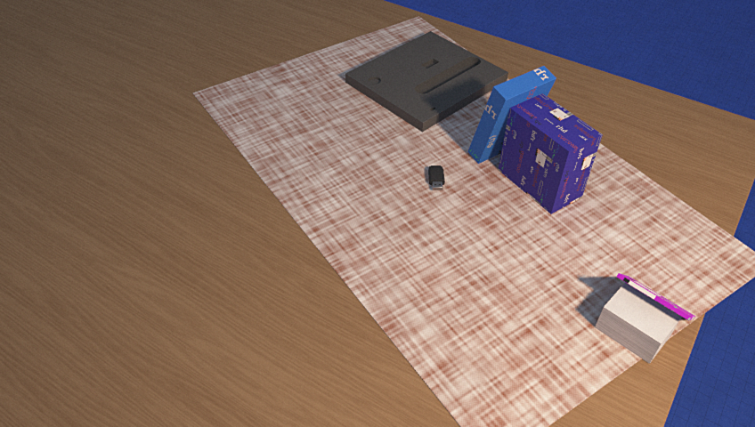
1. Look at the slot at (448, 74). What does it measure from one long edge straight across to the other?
Around 2.4 cm
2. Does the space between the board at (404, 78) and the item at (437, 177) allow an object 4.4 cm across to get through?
Yes
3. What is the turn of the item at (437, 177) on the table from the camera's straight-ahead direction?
Around 1 degree
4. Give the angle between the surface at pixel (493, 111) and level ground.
Around 90 degrees
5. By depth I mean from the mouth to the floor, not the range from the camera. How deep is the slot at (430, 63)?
Around 0.7 cm
